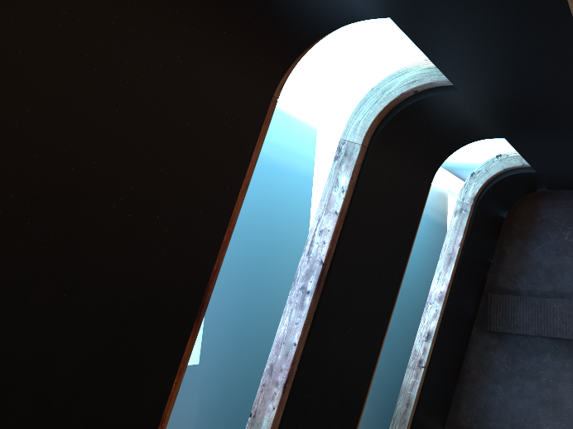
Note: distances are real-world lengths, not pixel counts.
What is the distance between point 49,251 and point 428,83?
9.73 feet

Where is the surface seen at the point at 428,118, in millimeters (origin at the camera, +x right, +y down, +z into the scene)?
(1081, -718, 5473)

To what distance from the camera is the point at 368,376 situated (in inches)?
257

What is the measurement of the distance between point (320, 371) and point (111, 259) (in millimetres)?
2732

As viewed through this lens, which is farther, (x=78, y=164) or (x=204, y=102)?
(x=204, y=102)

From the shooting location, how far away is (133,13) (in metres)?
2.81

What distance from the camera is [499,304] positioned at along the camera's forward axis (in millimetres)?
9379

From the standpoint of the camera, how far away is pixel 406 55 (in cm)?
587

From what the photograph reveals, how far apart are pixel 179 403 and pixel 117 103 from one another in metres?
3.02

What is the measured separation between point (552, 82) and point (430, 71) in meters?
0.83

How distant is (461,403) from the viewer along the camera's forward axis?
374 inches

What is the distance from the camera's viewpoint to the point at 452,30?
3707mm

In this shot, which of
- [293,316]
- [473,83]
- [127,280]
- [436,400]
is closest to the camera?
[127,280]

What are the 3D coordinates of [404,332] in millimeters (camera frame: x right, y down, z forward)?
(1518, 1489, 9748)

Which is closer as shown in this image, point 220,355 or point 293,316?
point 293,316

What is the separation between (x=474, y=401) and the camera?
31.0 feet

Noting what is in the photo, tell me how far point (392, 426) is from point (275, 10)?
5.87m

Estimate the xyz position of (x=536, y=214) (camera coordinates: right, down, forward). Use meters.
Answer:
(3.17, 0.00, 9.29)

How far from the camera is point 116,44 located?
2797mm

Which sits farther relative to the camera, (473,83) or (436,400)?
(436,400)

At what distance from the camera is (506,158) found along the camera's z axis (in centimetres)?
790

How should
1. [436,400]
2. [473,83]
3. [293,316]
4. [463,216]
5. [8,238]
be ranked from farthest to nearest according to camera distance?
[436,400], [463,216], [293,316], [473,83], [8,238]

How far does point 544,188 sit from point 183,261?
6611 millimetres
